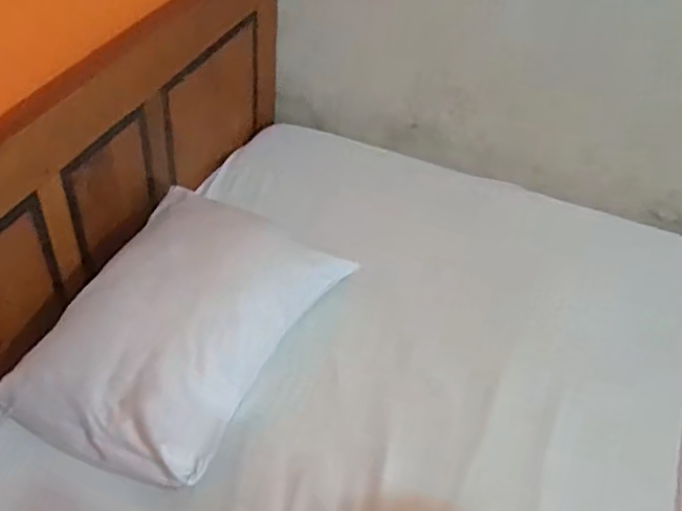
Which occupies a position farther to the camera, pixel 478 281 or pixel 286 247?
pixel 478 281

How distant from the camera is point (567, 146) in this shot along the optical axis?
1.502m

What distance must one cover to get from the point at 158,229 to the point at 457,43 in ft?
2.541

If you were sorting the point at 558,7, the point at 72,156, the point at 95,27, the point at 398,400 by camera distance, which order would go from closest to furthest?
the point at 72,156
the point at 398,400
the point at 95,27
the point at 558,7

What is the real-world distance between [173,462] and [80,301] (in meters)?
0.331

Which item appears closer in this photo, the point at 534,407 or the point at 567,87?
the point at 534,407

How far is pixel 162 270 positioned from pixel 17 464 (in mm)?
360

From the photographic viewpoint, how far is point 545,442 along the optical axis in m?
1.050

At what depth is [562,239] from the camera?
4.620ft

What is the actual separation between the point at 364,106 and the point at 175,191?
561 millimetres

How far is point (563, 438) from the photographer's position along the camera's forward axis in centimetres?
105.7

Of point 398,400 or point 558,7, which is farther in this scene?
point 558,7

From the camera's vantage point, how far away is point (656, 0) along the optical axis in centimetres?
134.9

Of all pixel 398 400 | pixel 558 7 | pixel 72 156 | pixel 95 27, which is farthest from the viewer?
pixel 558 7

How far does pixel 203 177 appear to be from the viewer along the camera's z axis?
4.855 ft

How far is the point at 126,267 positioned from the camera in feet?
3.490

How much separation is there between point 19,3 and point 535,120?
3.467 feet

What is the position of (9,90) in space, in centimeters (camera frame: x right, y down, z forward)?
(-62.3, -31.3, 119.5)

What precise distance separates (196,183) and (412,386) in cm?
67.4

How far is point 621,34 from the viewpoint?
138.9cm

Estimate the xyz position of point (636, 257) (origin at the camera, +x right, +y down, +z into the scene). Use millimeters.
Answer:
(568, 5, 1385)

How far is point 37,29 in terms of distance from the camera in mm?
1148

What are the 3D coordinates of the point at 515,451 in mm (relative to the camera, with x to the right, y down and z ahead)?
(259, 296, 1033)
